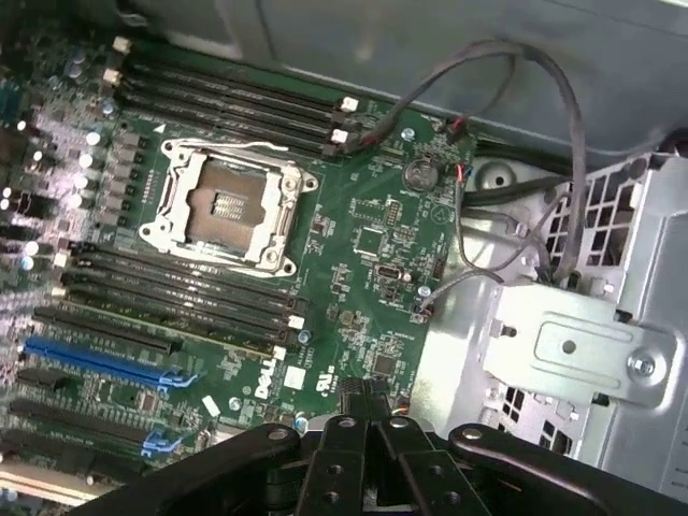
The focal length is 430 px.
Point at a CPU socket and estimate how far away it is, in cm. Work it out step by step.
Location: (230, 196)
Edges: (164, 185), (292, 217)
Size in pixels = √((292 - 164)² + (217 - 185)²) = 132 px
True size ≈ 8.4 cm
Distance from the camera = focal length · true size / size in pixels = 430 · 8.4 / 132 = 27.4 cm
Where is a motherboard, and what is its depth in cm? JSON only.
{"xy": [209, 266], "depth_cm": 27.0}
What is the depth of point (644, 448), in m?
0.193
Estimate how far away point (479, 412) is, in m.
0.288
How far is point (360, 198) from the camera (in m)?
0.272
